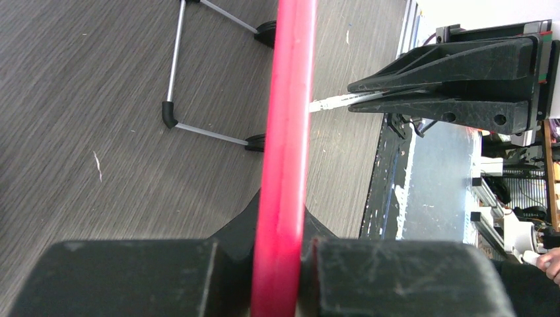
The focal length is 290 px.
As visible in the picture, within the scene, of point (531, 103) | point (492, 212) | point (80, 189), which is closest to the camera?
point (531, 103)

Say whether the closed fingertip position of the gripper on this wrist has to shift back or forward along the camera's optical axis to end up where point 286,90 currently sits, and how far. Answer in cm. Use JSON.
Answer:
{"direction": "back", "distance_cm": 7.9}

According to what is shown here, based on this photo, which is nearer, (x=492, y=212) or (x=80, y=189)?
(x=80, y=189)

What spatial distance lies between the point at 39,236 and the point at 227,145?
180mm

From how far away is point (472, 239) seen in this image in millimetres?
827

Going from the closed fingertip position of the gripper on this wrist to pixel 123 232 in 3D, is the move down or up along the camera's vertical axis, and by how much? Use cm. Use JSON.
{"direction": "down", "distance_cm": 4.5}

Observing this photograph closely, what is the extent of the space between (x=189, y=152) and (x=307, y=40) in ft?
0.790

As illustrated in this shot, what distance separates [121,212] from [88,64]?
13.0cm

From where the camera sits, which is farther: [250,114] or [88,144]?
[250,114]

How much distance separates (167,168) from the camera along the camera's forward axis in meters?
0.275

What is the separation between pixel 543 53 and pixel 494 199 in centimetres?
95.4

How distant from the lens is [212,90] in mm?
318

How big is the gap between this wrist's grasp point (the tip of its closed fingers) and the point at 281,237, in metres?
0.088

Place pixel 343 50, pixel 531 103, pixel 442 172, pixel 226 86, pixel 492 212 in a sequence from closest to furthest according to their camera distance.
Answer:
1. pixel 531 103
2. pixel 226 86
3. pixel 343 50
4. pixel 442 172
5. pixel 492 212

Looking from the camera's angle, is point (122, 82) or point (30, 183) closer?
point (30, 183)

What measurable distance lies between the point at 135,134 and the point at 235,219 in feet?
0.665

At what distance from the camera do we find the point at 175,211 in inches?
10.89

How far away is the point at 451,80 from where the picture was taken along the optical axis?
8.07 inches

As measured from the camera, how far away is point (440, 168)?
729 mm

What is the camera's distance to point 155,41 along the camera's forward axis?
281 millimetres

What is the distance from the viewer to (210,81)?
1.041 ft

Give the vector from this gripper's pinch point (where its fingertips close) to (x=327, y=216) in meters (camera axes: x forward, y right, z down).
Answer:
(0.273, 0.074, 0.065)

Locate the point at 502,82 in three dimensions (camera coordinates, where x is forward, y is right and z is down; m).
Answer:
(0.193, 0.153, -0.053)

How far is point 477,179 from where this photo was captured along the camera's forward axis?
0.890 m

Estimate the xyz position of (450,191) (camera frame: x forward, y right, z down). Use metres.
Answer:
(0.758, 0.457, 0.084)

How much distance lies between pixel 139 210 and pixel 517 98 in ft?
0.998

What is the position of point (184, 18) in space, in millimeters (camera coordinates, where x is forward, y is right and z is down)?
(305, -102, -153)
